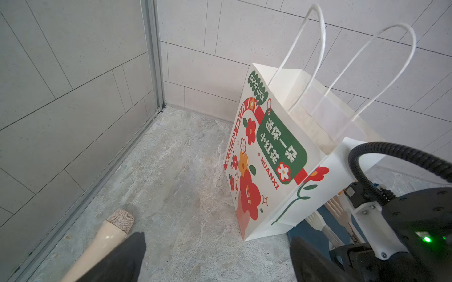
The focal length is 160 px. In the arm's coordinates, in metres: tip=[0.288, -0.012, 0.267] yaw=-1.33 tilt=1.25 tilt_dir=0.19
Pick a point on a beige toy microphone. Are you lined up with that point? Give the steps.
Beige toy microphone: at (115, 228)
Going straight down, the gripper lands: below the picture
Gap right in the picture ≈ -0.151 m
Gap up in the picture ≈ 0.081 m
Picture right, in the arm's axes = (cos(yaw), sin(yaw)) = (cos(-1.33), sin(-1.33)) = (0.238, -0.971)
Picture up, in the arm's axes = (-sin(yaw), cos(yaw)) = (0.971, 0.238)
Move = gap right × picture right + gap up × picture up = -0.151 × (0.238, -0.971) + 0.081 × (0.971, 0.238) = (0.043, 0.166) m
Goal = tip + move = (0.288, -0.012) + (0.043, 0.166) = (0.331, 0.154) m
Length of the move = √(0.043² + 0.166²) = 0.171 m
Lined up (within 0.02 m)? 0.171 ≥ 0.02, so no
